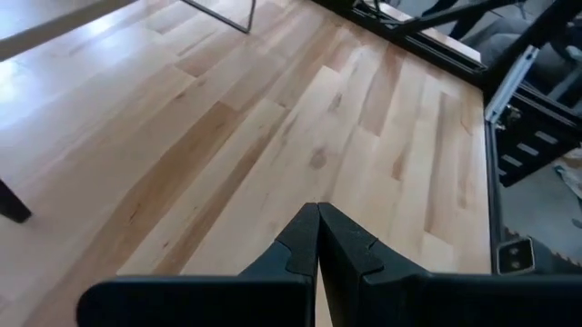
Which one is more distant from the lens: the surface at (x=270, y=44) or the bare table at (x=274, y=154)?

Of the pair the surface at (x=270, y=44) and the bare table at (x=274, y=154), the one farther out is the surface at (x=270, y=44).

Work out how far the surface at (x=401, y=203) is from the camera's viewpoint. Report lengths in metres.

In camera coordinates, the surface at (x=401, y=203) has a depth of 0.376 m.

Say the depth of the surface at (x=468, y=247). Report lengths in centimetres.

The range from the camera to the surface at (x=468, y=247) is 36.7 cm.

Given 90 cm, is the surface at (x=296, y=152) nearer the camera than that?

yes

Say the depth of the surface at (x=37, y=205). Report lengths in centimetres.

Relative to the camera, the surface at (x=37, y=205) sits at a depth of 25.3 cm.

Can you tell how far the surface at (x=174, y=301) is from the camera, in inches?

The surface at (x=174, y=301) has a depth from the camera of 1.4 in.

